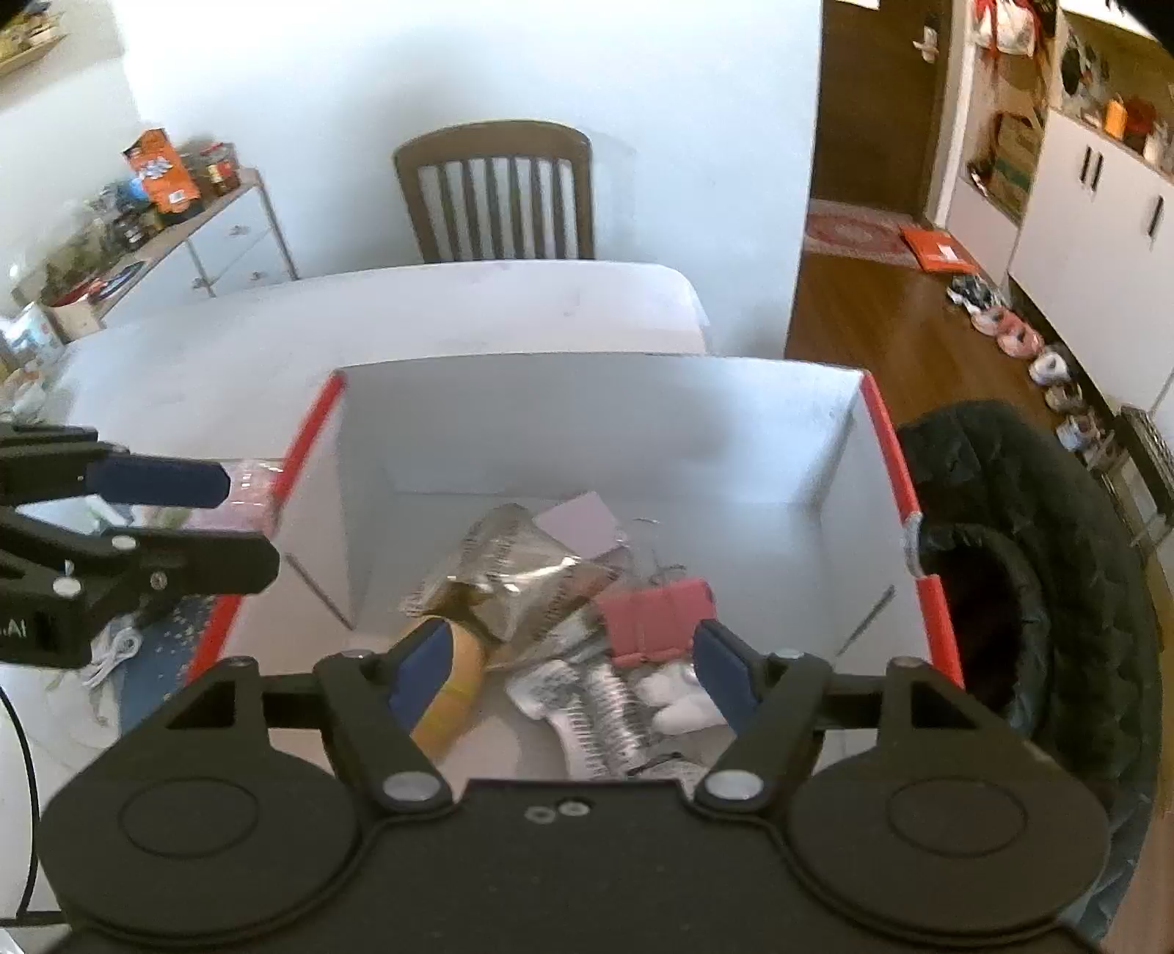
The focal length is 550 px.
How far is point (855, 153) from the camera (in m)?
2.008
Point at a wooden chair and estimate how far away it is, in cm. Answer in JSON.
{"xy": [496, 191], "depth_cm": 105.4}
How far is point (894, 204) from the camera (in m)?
2.177
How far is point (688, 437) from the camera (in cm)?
28.7
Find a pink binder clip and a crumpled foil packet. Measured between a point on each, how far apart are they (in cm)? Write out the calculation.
Pink binder clip: pixel (652, 619), depth ≈ 24.6 cm
Crumpled foil packet: pixel (513, 572), depth ≈ 25.6 cm
Gap in the image plane ≈ 6.8 cm
Depth gap = 25.6 - 24.6 = 1.0 cm
Total distance = sqrt(gap in the image plane^2 + depth gap^2) = sqrt(6.8^2 + 1.0^2) = 6.9 cm
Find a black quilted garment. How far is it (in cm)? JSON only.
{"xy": [1028, 587], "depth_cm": 26.7}
